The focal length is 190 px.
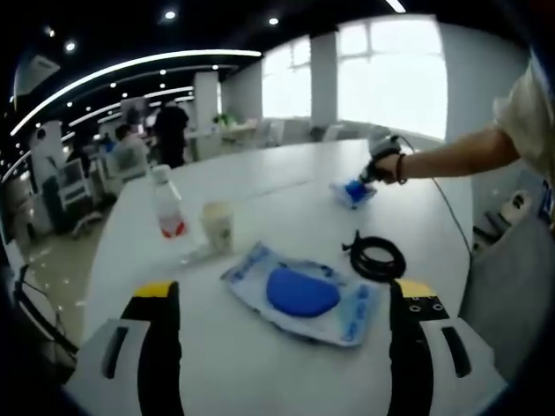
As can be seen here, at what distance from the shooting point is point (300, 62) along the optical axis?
283.9 centimetres

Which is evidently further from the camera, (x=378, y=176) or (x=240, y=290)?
(x=378, y=176)

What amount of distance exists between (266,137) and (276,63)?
2345 millimetres

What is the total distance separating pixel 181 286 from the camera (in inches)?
10.18

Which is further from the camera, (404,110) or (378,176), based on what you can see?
(404,110)

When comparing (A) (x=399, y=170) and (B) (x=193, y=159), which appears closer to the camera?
(A) (x=399, y=170)

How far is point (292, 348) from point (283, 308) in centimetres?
5.4

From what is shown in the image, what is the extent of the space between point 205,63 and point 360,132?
4487 millimetres

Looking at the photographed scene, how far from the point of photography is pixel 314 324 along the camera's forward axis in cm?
18.9

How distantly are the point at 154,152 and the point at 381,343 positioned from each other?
289.3 cm

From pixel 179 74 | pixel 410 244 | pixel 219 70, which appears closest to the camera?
pixel 410 244

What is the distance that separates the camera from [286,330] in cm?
19.9

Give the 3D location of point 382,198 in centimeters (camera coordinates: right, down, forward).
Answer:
(32.6, -2.7, 51.5)

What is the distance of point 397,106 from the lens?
179.8 centimetres

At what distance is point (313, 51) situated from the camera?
96.20 inches

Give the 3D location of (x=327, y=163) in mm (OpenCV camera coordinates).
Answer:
(237, -212, 855)

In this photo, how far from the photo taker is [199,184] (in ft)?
2.158

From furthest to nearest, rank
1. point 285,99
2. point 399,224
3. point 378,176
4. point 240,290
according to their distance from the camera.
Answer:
point 285,99
point 378,176
point 399,224
point 240,290

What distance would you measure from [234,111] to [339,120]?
13.019ft

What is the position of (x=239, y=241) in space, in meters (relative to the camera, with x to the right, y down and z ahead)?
(-0.077, 0.066, 0.365)

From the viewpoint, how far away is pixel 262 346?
0.587 feet

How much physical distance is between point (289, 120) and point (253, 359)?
8.613 feet

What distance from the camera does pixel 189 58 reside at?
3289mm
